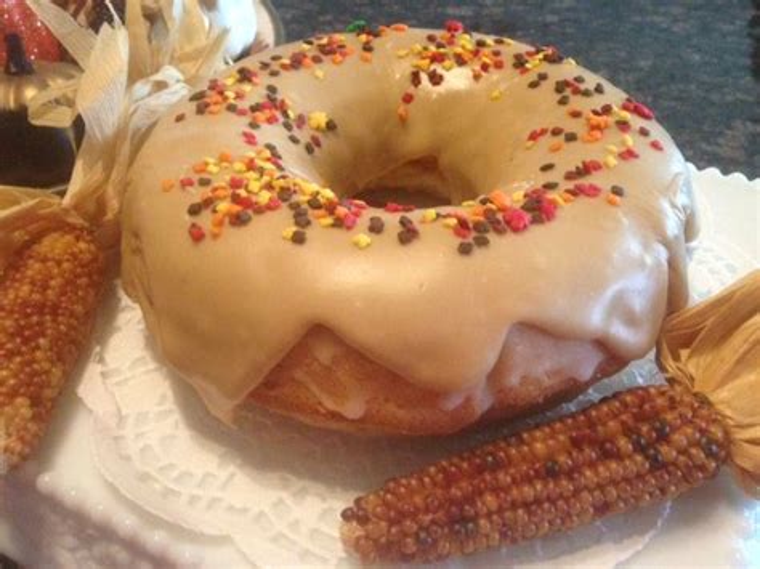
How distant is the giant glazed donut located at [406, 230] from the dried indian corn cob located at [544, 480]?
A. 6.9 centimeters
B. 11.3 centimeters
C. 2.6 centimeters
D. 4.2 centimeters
B
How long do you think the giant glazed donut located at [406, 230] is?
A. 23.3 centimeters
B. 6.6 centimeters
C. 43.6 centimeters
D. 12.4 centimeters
A
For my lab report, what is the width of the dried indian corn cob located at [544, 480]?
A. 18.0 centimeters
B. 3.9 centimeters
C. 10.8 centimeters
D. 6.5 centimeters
B
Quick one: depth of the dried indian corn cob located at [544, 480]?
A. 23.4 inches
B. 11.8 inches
A
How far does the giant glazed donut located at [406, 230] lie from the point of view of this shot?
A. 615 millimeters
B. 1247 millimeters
A
